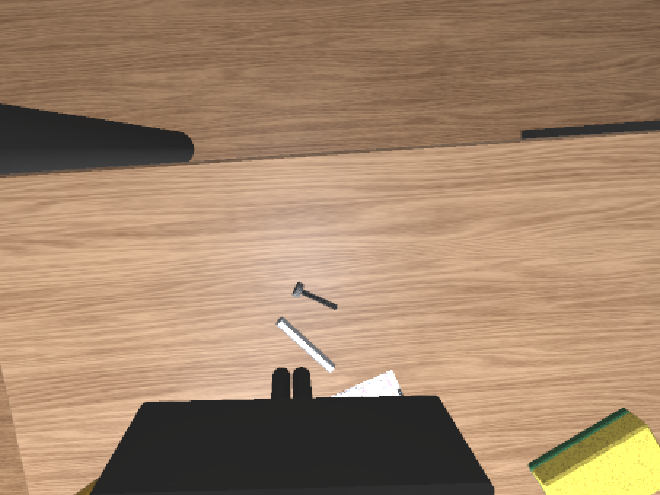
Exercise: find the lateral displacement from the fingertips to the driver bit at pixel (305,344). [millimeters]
That's 12 mm to the right.
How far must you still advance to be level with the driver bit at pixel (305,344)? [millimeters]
Roughly 150 mm.
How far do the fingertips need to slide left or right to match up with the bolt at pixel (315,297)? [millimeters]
20 mm to the right, approximately.
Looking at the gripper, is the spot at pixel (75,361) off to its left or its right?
Pretty sure it's left.
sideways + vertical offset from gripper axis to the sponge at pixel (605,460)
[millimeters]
It needs 271 mm to the right and 171 mm down.
